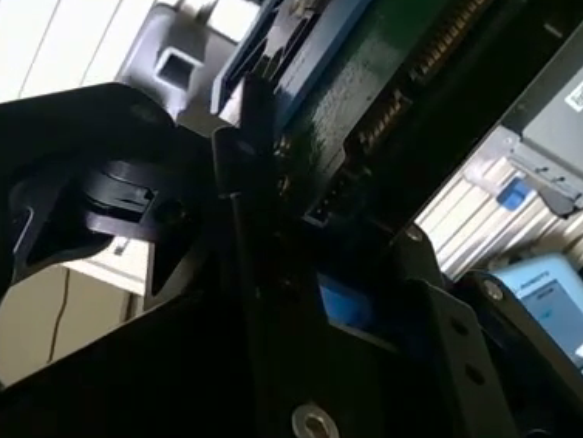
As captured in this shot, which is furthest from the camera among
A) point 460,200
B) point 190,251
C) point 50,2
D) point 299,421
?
point 460,200

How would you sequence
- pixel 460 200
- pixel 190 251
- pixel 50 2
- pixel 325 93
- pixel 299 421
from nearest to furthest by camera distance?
pixel 299 421 → pixel 190 251 → pixel 325 93 → pixel 50 2 → pixel 460 200

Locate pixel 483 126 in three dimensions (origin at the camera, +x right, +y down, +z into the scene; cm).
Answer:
(3.3, -1.6, 10.6)

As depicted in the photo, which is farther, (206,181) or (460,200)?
(460,200)

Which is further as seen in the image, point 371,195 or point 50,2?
point 50,2

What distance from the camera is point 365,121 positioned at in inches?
4.38

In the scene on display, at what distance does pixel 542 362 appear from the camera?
106 mm

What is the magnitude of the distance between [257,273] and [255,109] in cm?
6.1

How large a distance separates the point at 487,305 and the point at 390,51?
0.051 meters

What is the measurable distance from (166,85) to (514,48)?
1.318 ft

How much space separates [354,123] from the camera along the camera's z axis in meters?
0.112

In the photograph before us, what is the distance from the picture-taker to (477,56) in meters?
0.100

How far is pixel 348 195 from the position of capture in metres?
0.114

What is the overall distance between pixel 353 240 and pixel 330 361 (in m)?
0.042

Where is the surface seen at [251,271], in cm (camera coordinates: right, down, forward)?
(-0.6, 0.7, 8.6)

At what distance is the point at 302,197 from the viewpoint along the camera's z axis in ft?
0.393

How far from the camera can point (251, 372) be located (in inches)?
2.85

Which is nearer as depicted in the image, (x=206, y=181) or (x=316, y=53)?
(x=206, y=181)

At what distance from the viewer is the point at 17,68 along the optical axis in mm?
490

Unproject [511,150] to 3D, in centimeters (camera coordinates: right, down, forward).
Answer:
(12.5, -3.9, 35.0)

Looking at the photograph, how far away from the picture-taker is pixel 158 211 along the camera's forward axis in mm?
109

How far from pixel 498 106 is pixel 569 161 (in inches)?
11.27

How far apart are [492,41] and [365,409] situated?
0.199 ft
